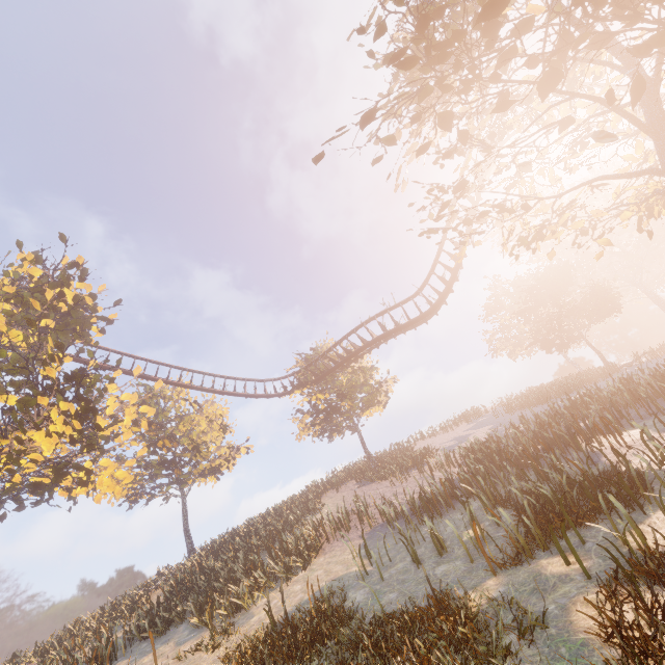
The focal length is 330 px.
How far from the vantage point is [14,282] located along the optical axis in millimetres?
16531

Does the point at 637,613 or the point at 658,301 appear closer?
the point at 637,613

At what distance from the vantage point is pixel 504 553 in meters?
7.05

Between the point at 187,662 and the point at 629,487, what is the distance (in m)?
12.1

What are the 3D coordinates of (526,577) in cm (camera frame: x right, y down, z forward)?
(354, 447, 607)

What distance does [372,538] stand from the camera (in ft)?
41.9

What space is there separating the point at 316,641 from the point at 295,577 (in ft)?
22.1

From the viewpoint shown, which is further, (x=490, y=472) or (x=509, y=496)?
(x=490, y=472)

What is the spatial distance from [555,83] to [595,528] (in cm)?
824

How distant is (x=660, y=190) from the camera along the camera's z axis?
7367mm

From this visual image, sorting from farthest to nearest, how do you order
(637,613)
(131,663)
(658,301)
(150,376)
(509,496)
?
(658,301) > (150,376) > (131,663) > (509,496) > (637,613)

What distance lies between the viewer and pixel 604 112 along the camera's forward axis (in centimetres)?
775

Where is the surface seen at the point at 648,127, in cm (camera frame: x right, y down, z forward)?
(624, -405, 655)

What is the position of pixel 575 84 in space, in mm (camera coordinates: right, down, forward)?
(8272, -8449, 11336)

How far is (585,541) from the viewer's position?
20.7 feet

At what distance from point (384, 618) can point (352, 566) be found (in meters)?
5.26

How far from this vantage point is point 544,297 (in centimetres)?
3491

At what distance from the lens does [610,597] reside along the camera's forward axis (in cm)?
466

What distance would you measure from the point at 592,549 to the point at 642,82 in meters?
7.78

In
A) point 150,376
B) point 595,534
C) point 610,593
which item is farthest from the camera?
point 150,376

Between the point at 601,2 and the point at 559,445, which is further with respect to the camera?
the point at 559,445

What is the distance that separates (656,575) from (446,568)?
4.68m

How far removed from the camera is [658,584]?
14.0ft
